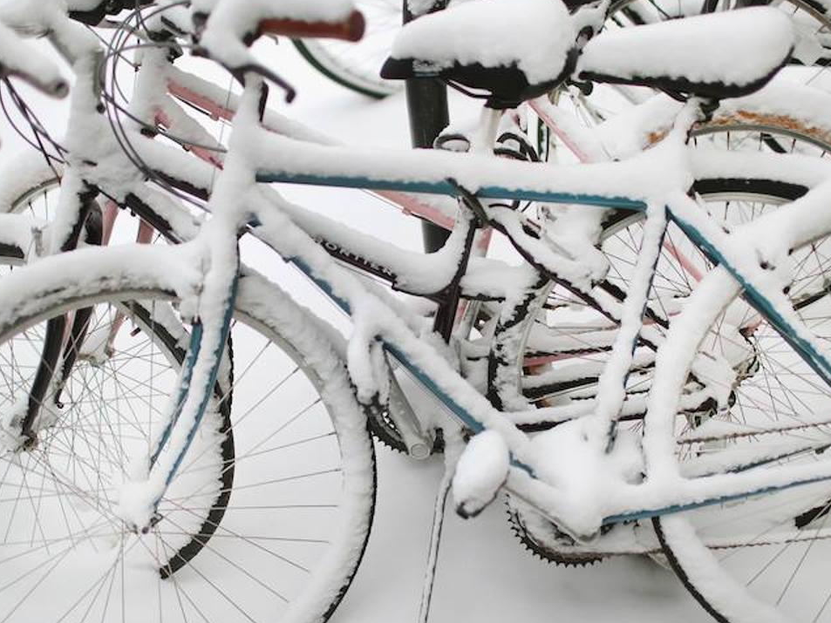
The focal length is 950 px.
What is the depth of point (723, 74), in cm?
97.4
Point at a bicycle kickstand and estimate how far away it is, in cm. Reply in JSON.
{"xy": [435, 536], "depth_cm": 123.8}
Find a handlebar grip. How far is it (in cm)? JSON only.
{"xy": [316, 28], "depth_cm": 87.7}
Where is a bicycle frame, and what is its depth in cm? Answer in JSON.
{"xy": [434, 368], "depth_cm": 113.6}
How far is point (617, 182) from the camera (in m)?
1.065
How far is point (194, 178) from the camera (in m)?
1.097
